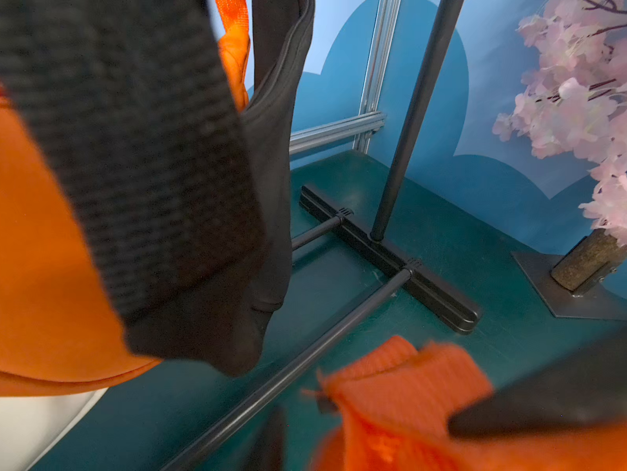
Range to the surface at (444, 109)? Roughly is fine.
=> Approx. 61 cm.
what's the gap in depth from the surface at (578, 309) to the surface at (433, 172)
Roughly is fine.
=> Approx. 24 cm.
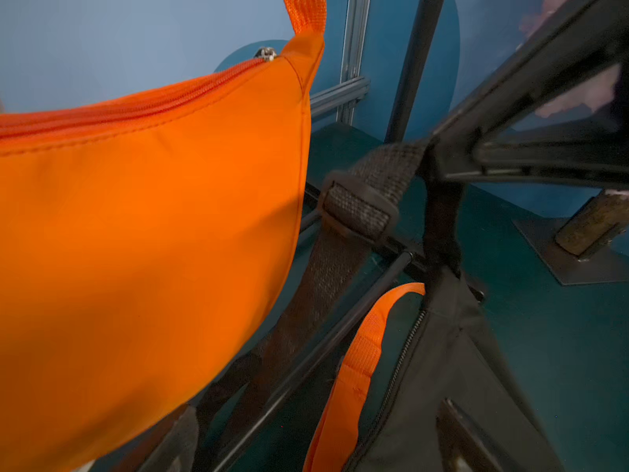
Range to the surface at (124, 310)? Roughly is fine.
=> Approx. 11 cm.
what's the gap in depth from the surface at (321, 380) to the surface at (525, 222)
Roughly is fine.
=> Approx. 22 cm.
